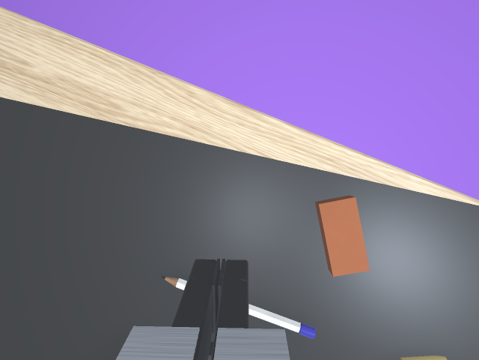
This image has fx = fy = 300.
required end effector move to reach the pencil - 2.6 cm right, 9.6 cm down, 10.2 cm forward
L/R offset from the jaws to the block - 9.0 cm right
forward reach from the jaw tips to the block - 10.3 cm
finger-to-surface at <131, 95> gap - 20.1 cm
